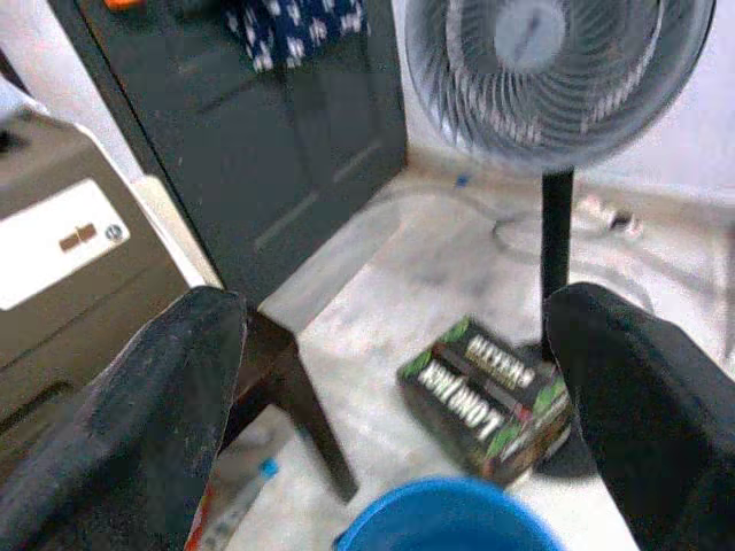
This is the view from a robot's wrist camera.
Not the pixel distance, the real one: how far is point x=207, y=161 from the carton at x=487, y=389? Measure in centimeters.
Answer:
68.3
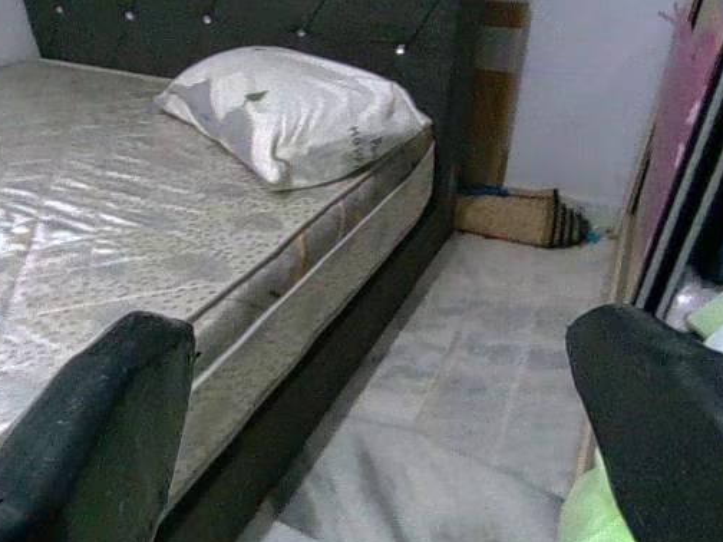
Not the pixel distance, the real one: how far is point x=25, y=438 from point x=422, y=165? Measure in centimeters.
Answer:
127.2
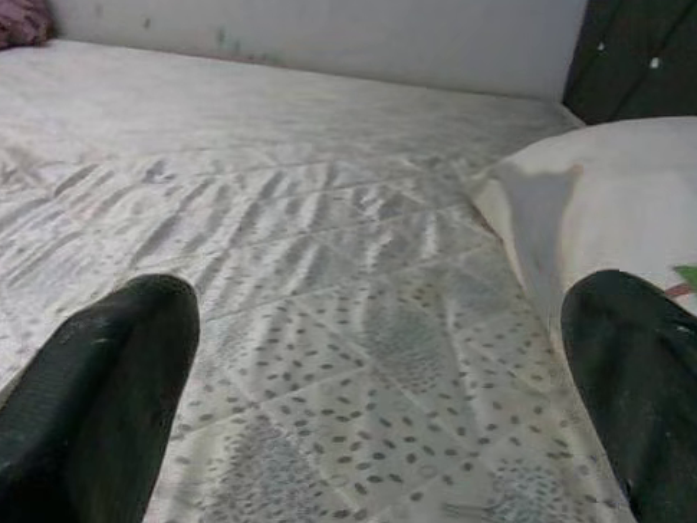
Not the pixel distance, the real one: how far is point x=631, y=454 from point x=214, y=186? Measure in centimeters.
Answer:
66.5
